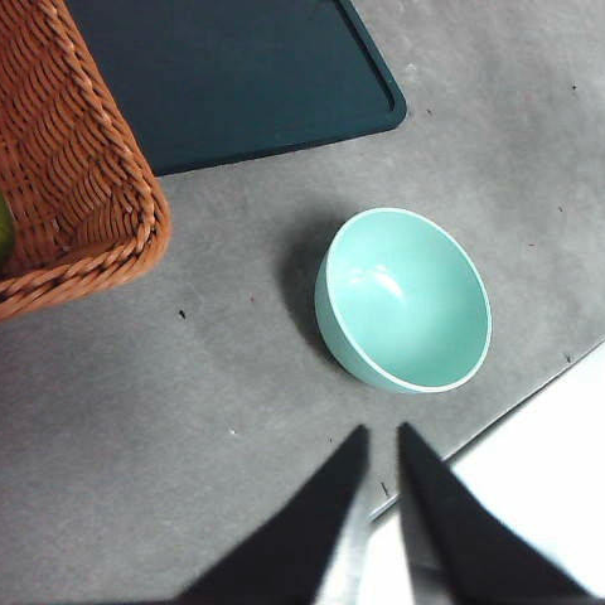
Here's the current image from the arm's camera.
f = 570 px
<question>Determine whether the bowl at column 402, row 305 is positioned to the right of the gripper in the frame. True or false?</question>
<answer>true</answer>
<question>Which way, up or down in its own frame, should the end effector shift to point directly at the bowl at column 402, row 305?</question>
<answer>down</answer>
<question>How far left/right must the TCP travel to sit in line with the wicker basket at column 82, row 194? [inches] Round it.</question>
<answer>6 inches left</answer>
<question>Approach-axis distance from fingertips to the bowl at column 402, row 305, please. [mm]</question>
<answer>277 millimeters</answer>
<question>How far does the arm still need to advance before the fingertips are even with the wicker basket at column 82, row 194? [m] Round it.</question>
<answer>0.18 meters</answer>
